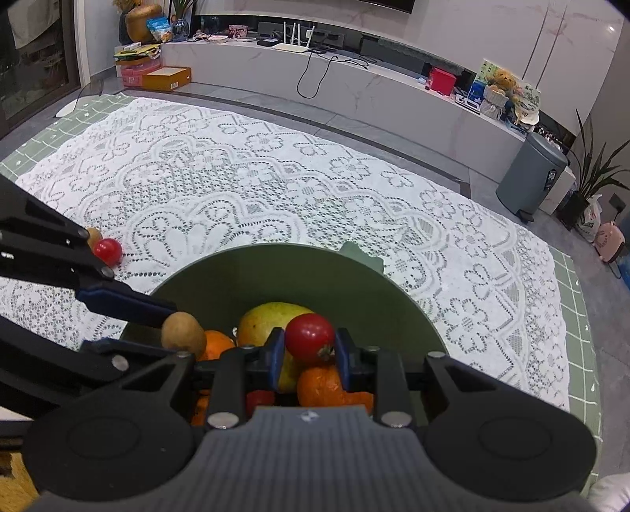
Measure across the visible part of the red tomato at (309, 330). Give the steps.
Physical size ≈ 2.6 cm
Edges: (309, 313), (309, 364)
Size in pixels = 364 - 313 = 51 px
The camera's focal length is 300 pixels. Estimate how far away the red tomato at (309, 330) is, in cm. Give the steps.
Distance from the camera = focal length × physical size / size in pixels = 300 × 2.6 / 51 = 15.3 cm
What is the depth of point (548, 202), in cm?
125.4
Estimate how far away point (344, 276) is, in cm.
19.8
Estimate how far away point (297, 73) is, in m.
1.413
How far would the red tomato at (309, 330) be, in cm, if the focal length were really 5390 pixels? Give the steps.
Distance from the camera = focal length × physical size / size in pixels = 5390 × 2.6 / 51 = 274.8 cm
